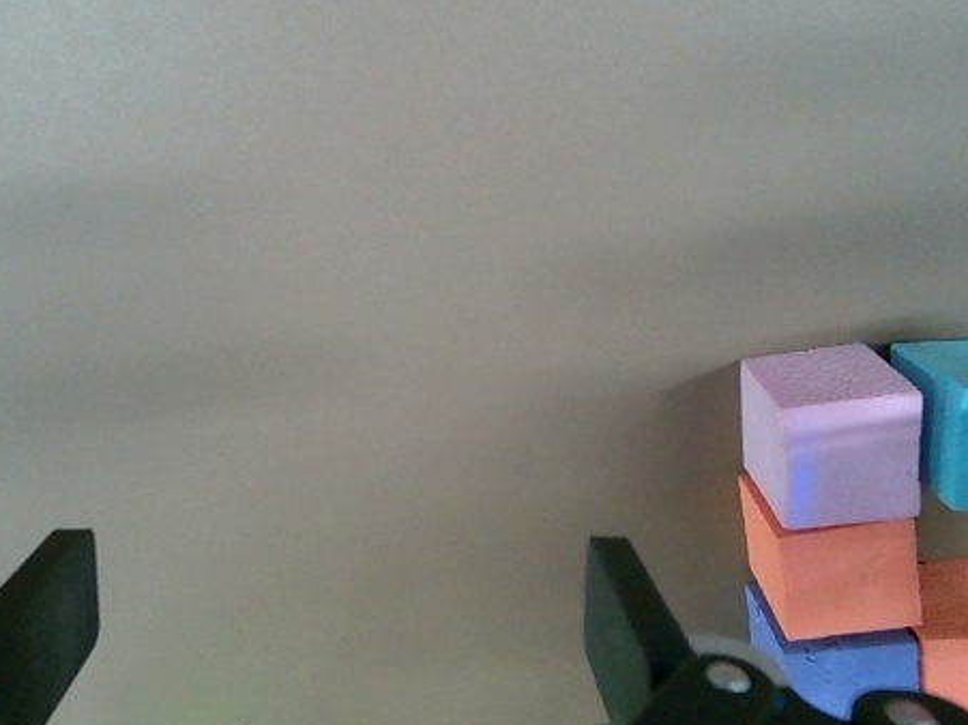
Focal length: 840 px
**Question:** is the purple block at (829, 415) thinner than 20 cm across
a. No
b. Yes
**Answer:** b. Yes

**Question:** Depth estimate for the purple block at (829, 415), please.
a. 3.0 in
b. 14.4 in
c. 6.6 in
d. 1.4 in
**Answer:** b. 14.4 in

